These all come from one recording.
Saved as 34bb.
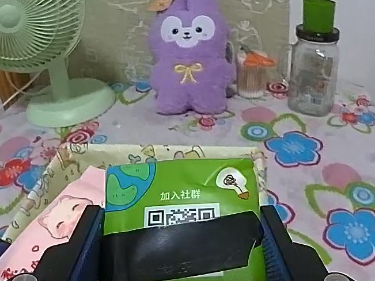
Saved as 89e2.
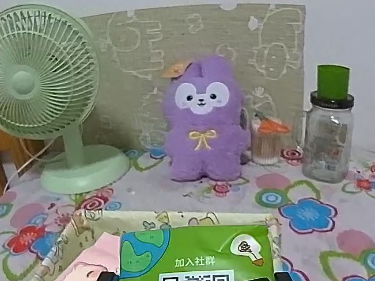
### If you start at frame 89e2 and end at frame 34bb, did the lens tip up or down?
Down.

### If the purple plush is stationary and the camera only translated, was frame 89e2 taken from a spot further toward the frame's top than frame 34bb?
Yes.

